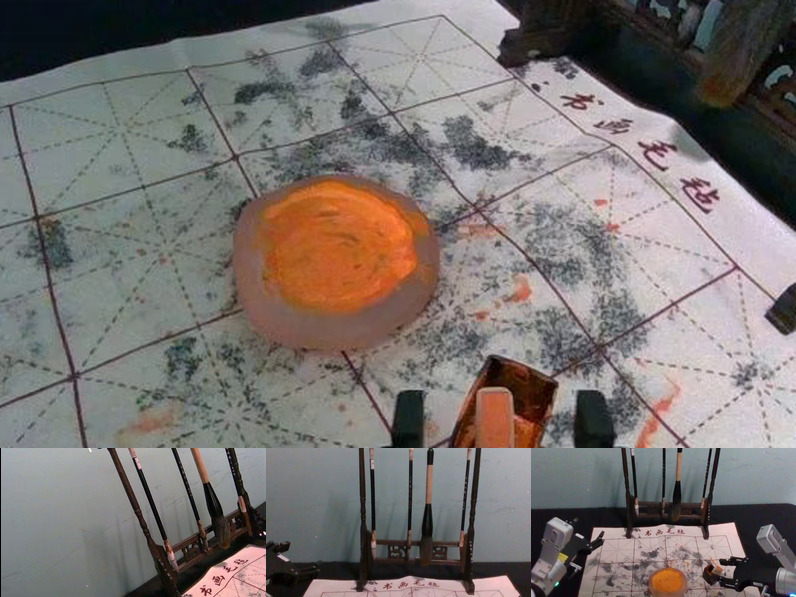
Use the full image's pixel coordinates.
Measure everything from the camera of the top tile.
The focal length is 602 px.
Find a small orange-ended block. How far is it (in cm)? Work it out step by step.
Pixel: (495, 425)
Endpoints: (475, 428), (513, 428)
Apparent size = 513 - 475 = 38 px
Actual size ≈ 1.1 cm
Depth = focal length × actual size / apparent size = 602 × 1.1 / 38 = 17.4 cm
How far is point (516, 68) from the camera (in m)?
0.427
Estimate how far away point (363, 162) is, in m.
0.344
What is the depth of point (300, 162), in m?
0.339
